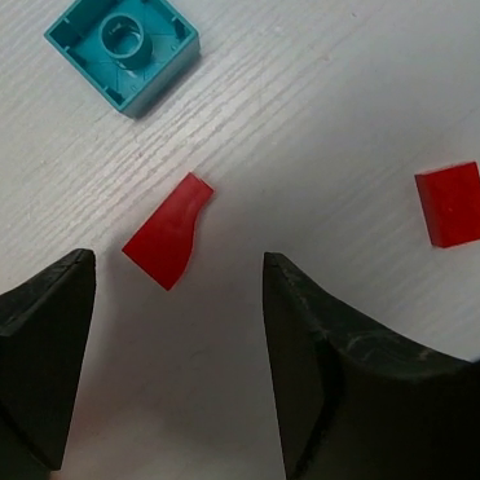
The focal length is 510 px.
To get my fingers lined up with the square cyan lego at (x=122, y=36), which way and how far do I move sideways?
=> 1.7cm to the left
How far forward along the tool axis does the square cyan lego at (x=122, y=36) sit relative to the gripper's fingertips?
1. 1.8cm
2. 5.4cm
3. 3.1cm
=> 2. 5.4cm
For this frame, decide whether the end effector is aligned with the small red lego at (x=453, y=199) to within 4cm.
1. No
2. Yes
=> 1. No
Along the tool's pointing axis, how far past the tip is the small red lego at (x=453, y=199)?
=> 1.7cm
